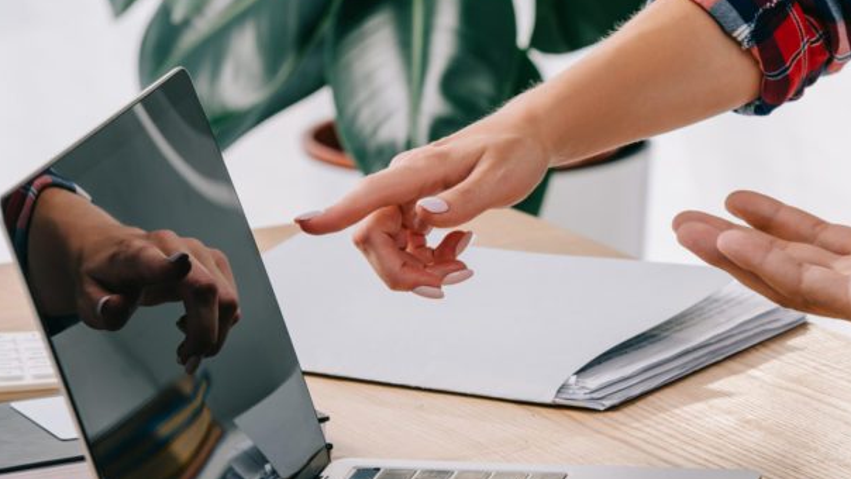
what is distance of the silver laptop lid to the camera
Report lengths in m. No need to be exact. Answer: 1.0
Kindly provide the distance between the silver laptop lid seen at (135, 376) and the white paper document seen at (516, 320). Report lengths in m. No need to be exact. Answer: 0.4
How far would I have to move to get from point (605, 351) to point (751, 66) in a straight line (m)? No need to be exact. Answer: 0.2
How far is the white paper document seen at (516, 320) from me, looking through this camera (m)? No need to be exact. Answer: 1.3
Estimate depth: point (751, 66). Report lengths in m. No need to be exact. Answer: 1.3
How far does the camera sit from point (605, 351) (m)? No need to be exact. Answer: 1.3
